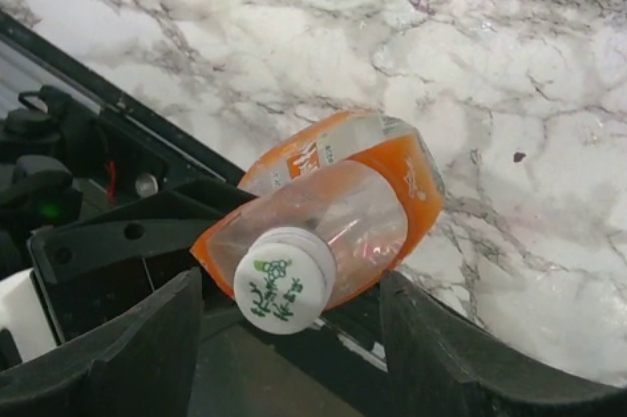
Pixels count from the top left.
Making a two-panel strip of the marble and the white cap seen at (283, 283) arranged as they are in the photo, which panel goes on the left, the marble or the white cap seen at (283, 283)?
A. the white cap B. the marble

A

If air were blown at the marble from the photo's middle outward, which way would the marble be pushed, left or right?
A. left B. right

B

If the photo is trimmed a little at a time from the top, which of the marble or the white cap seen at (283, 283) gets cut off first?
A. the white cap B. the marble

B

